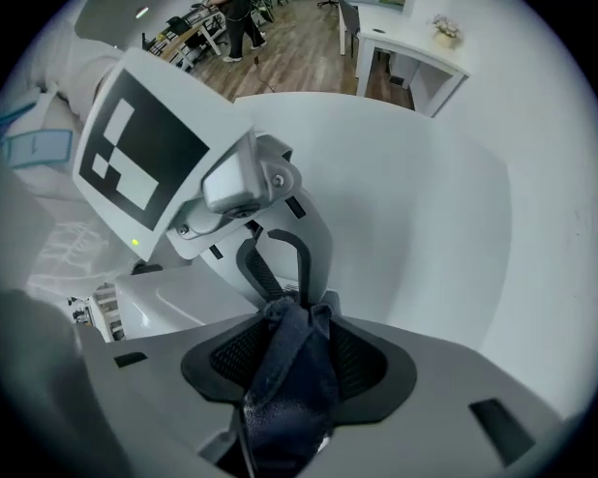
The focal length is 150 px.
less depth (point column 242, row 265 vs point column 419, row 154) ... Point column 242, row 265
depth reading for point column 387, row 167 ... 284mm
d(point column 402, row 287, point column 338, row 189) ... 268mm
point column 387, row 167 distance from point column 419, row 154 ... 103mm
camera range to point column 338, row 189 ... 306mm
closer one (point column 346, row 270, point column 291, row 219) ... Point column 291, row 219
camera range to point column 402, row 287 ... 284mm
